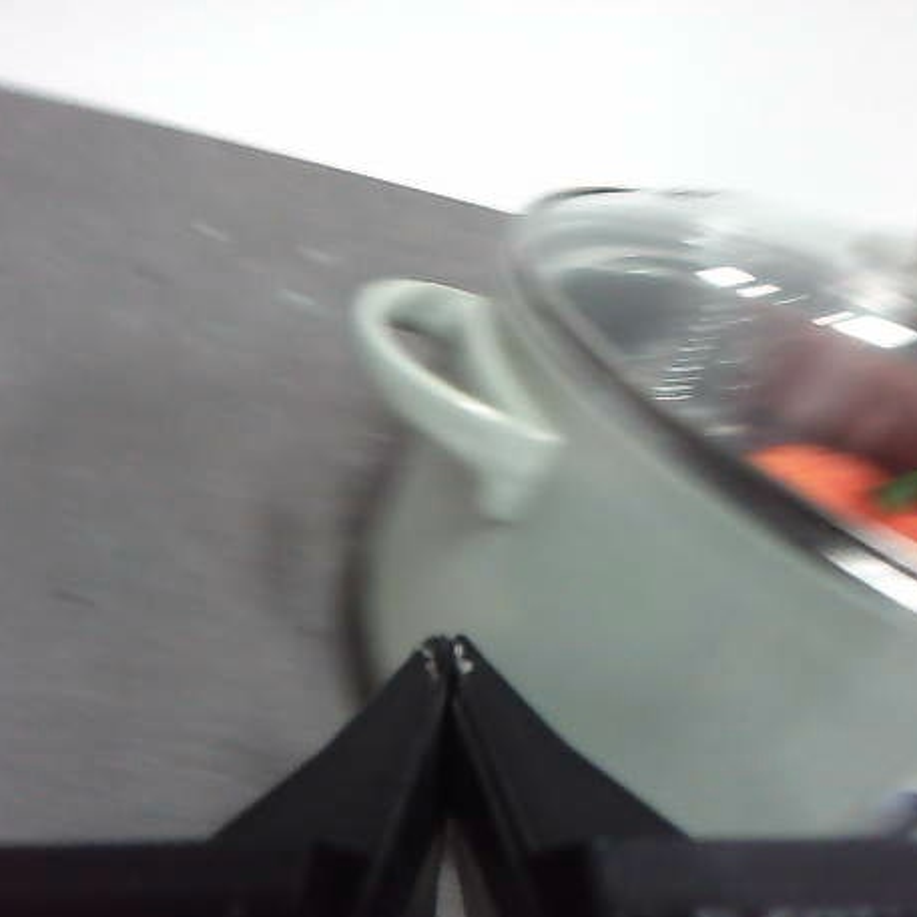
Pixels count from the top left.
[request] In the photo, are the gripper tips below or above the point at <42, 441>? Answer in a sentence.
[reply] In the photo, the gripper tips are below the point at <42, 441>.
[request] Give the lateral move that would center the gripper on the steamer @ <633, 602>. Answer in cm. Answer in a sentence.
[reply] To be in line with the steamer @ <633, 602>, the fingertips should slide 3.9cm to the right.
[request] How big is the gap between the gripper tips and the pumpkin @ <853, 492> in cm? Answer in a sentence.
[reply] From the fingertips, the distance to the pumpkin @ <853, 492> comes to 19.3cm.
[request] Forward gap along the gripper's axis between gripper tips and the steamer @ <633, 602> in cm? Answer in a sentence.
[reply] The along-axis distance from the fingertips to the steamer @ <633, 602> works out to 5.3cm.
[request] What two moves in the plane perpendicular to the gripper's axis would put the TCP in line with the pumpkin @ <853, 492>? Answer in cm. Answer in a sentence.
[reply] Aligning the claw with the pumpkin @ <853, 492> in the gripper's own frame takes 12.4cm to the right and 2.9cm down.
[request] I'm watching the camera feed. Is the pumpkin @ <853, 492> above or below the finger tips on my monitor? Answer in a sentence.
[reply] The pumpkin @ <853, 492> appears above the finger tips in the photo.
